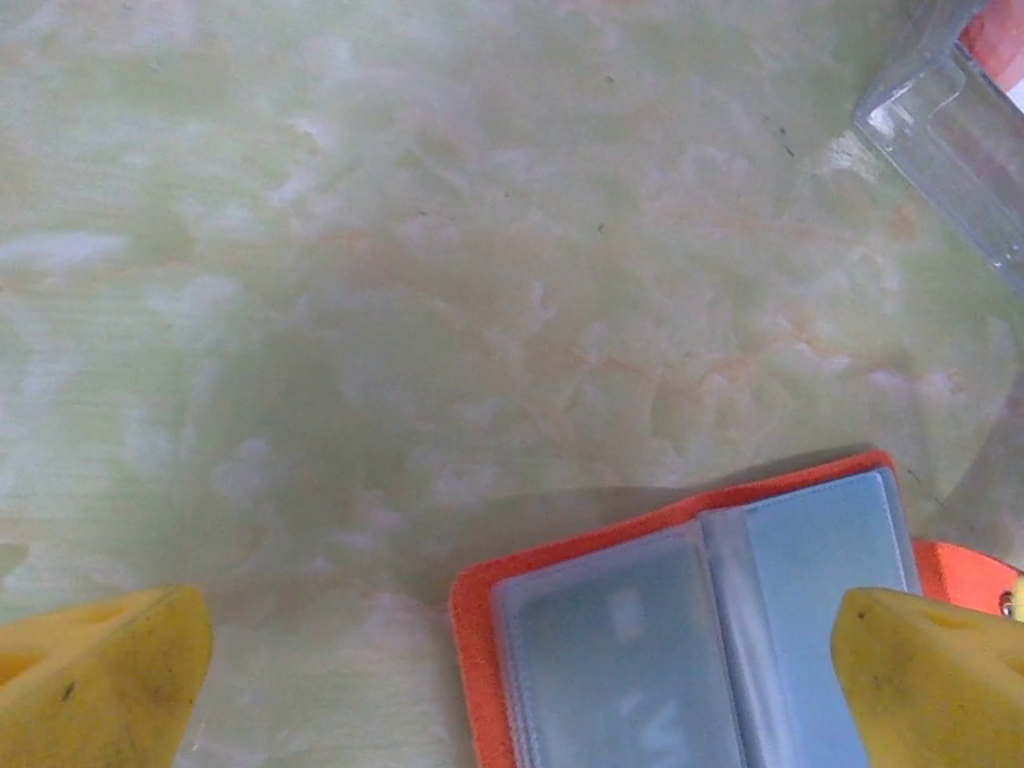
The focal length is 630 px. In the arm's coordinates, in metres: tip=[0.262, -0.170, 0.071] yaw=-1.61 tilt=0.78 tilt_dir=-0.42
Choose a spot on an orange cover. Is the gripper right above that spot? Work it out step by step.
Orange cover: pixel (962, 576)
Spot straight below the gripper: (435, 555)
Gap right in the picture ~ 0.165 m
Gap up in the picture ~ -0.009 m
Picture right, in the arm's axes = (cos(yaw), sin(yaw)) = (cos(-1.61), sin(-1.61)) = (-0.039, -0.999)
Picture up, in the arm's axes = (-sin(yaw), cos(yaw)) = (0.999, -0.039)
Move = gap right * picture right + gap up * picture up = 0.165 * (-0.039, -0.999) + (-0.009) * (0.999, -0.039) = (-0.015, -0.164) m
New position = tip + move = (0.262, -0.170) + (-0.015, -0.164) = (0.247, -0.334) m
Length of the move = sqrt((-0.015)**2 + (-0.164)**2) = 0.165 m
Lined up (within 0.02 m)? 0.165 >= 0.02, so no
